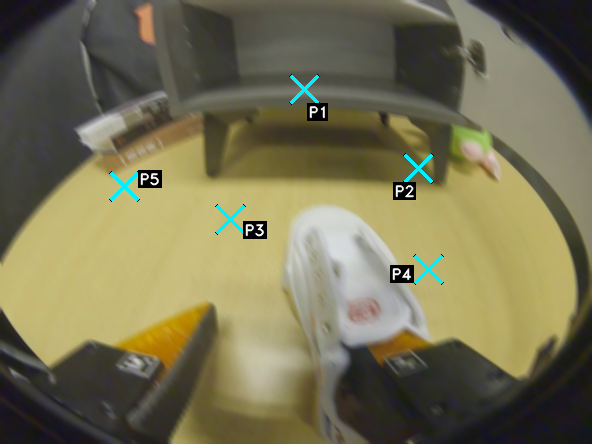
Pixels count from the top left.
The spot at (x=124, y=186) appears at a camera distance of 312 mm.
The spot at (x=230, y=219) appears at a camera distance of 253 mm.
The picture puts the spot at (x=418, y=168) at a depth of 348 mm.
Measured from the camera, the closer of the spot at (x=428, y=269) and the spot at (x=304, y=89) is the spot at (x=428, y=269).
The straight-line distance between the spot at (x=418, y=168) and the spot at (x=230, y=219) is 323 mm.
